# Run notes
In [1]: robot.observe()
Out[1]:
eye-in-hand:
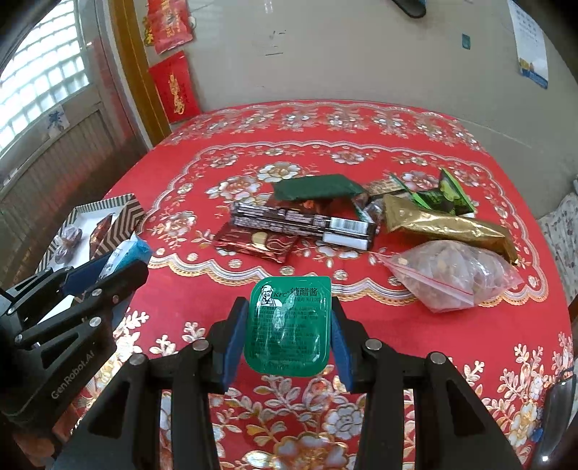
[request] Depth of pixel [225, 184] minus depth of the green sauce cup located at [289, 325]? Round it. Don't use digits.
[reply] Eight inches.
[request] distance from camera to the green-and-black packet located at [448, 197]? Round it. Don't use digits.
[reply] Seven inches.
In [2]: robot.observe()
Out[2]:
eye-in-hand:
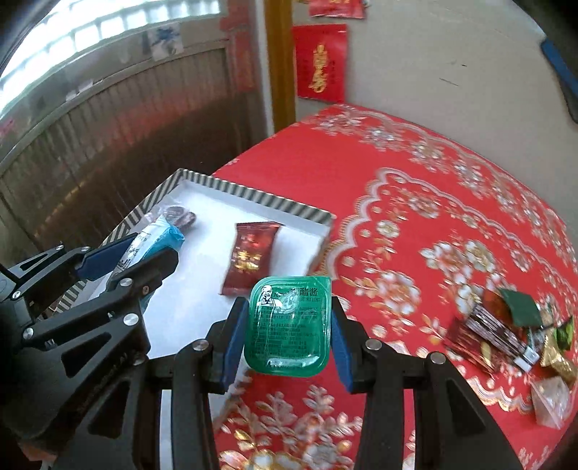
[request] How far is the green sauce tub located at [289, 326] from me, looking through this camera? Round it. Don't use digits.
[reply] Four inches.
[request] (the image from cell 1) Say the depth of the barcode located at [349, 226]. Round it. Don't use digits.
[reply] Eight inches.
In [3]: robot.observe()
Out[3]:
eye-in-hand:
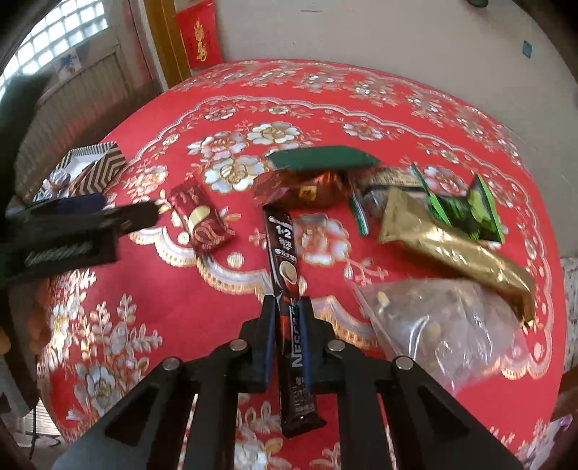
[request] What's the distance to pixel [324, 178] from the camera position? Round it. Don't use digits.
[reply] Six inches.
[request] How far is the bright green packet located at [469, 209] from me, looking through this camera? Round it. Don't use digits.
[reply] Five inches.
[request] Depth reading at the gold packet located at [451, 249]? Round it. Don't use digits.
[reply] Five inches.
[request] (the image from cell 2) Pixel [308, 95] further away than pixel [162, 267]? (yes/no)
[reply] Yes.
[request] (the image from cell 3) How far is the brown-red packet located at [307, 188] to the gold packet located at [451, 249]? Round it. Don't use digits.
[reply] Four inches.
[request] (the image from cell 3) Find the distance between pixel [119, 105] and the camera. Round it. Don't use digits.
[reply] Eighteen inches.
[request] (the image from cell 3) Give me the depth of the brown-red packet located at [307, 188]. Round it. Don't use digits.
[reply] Six inches.
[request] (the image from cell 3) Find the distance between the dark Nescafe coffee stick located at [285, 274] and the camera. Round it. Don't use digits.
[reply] Five inches.
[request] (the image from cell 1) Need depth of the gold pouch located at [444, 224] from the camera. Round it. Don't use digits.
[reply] Seven inches.
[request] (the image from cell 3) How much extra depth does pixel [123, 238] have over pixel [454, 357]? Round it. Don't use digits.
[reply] Four inches.
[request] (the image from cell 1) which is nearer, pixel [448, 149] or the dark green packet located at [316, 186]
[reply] The dark green packet located at [316, 186].
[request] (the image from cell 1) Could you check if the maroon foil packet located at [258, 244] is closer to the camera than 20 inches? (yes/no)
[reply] Yes.
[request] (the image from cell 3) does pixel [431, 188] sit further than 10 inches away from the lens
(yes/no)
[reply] No.
